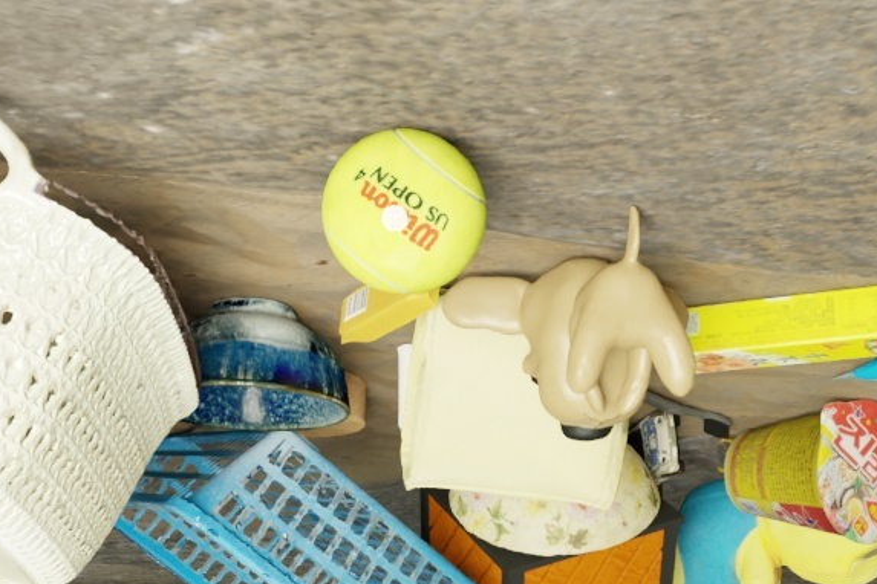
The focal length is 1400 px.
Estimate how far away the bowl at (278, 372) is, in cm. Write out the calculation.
Opposite edges: (189, 416), (349, 415)
Actual span ≈ 8.9 cm
Span in pixels = sqrt((349 - 189)^2 + (416 - 415)^2) = 160 px
Depth = focal length * actual span / span in pixels = 1400 * 8.9 / 160 = 77.9 cm
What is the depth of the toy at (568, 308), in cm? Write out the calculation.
Opposite edges: (442, 311), (640, 230)
Actual span ≈ 10.4 cm
Span in pixels = sqrt((640 - 442)^2 + (311 - 230)^2) = 214 px
Depth = focal length * actual span / span in pixels = 1400 * 10.4 / 214 = 68.0 cm
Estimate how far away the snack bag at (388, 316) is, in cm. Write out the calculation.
Opposite edges: (342, 304), (437, 304)
Actual span ≈ 5.0 cm
Span in pixels = 437 - 342 = 95 px
Depth = focal length * actual span / span in pixels = 1400 * 5.0 / 95 = 73.7 cm
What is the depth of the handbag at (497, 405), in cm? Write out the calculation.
Opposite edges: (397, 426), (625, 428)
Actual span ≈ 12.5 cm
Span in pixels = sqrt((625 - 397)^2 + (428 - 426)^2) = 228 px
Depth = focal length * actual span / span in pixels = 1400 * 12.5 / 228 = 76.8 cm
